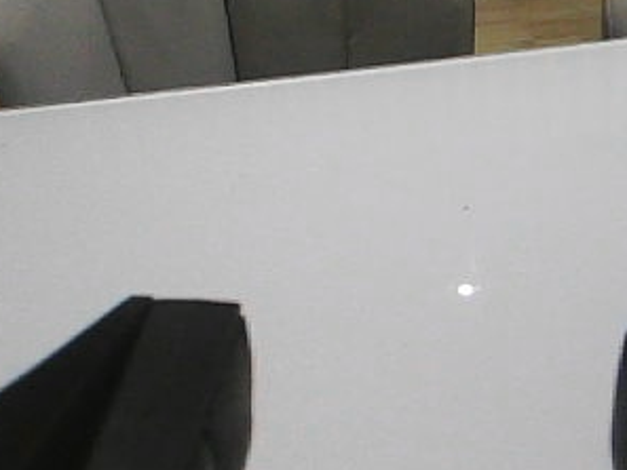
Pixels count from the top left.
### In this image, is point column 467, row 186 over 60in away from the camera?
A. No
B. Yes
A.

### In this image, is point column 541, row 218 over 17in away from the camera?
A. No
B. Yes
B.

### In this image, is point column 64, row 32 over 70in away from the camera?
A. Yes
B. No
B.

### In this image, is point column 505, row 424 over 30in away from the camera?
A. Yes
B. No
B.

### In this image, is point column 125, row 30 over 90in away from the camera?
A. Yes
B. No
B.

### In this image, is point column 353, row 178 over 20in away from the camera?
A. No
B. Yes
B.

